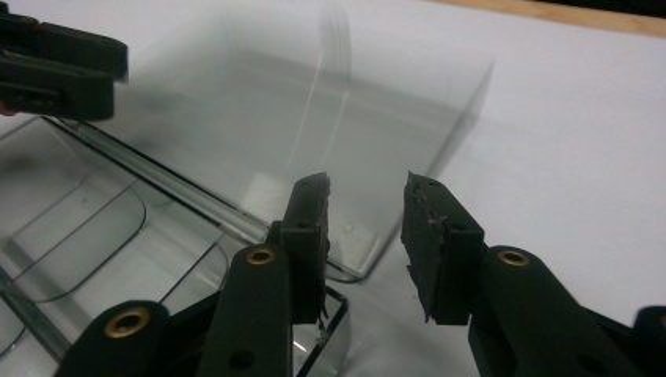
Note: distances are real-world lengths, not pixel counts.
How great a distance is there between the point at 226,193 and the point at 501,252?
14.6 centimetres

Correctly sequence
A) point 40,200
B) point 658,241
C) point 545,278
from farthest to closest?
point 40,200
point 658,241
point 545,278

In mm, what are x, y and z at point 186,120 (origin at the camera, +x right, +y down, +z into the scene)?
(-98, -46, 229)

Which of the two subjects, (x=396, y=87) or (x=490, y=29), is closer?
(x=396, y=87)

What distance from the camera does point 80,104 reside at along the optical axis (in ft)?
0.507

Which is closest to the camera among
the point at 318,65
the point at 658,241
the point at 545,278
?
the point at 545,278

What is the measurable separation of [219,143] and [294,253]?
6.10 inches

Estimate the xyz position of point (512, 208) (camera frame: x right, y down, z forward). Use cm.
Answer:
(8.5, 0.9, 16.1)

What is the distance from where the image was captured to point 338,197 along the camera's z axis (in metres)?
0.175

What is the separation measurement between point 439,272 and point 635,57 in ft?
0.850

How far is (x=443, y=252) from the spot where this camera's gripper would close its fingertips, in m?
0.047

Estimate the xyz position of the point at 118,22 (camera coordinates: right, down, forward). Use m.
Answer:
(-0.217, -0.168, 0.343)

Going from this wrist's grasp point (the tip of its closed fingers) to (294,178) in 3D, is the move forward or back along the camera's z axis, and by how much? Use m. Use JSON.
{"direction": "forward", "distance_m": 0.074}

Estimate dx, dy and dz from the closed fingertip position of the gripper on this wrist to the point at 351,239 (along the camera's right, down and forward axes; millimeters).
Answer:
(0, 17, 46)

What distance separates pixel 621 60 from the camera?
22.4 centimetres

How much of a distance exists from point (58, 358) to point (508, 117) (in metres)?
0.248

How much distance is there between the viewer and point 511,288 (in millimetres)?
60

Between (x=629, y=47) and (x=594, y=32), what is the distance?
0.088 ft

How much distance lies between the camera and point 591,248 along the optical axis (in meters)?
0.144

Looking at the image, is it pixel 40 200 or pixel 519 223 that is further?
pixel 40 200

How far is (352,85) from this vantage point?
23.5cm

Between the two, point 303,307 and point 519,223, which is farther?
point 519,223

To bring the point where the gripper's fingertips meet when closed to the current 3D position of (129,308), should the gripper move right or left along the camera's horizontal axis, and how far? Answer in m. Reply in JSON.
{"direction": "left", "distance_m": 0.043}

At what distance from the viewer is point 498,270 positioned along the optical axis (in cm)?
6.5

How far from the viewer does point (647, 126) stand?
185 millimetres

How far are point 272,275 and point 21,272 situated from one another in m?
0.170

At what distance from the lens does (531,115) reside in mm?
200
